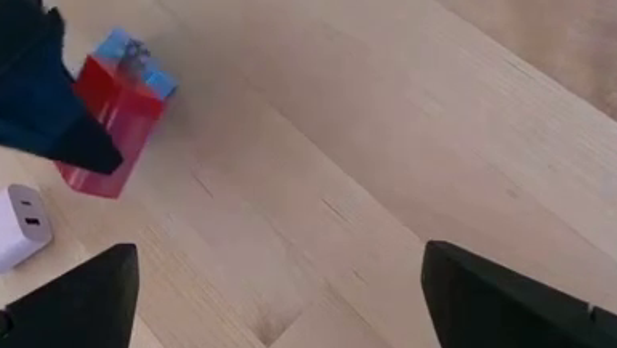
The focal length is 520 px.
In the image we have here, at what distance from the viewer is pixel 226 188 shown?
0.28m

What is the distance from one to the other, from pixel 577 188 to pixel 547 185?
1.1cm

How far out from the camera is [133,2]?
0.32m

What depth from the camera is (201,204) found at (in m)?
0.28

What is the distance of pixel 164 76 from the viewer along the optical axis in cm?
29.6

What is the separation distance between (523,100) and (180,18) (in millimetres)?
192

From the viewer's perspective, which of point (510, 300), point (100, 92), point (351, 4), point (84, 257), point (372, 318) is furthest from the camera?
point (84, 257)

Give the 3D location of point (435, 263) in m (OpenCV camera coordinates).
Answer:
(0.025, 0.018, 0.107)

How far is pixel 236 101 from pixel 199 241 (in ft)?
0.26

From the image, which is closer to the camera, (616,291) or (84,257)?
(616,291)

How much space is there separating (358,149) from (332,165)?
0.01 metres

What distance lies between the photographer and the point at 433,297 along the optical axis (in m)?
0.11

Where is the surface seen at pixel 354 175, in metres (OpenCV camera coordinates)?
(0.022, 0.001, 0.264)

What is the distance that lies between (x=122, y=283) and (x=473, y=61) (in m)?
0.21

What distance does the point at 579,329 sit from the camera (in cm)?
7.3

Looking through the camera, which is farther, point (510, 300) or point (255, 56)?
point (255, 56)

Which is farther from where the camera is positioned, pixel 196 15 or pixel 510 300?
pixel 196 15

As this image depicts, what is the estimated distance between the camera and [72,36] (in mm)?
328

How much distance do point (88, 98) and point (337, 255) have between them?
0.14 meters

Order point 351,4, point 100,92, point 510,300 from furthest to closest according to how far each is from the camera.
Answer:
point 351,4, point 100,92, point 510,300

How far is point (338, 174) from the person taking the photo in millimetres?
267

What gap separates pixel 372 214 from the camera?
0.26 metres

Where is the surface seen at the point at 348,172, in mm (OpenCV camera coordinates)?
(19, -1, 266)
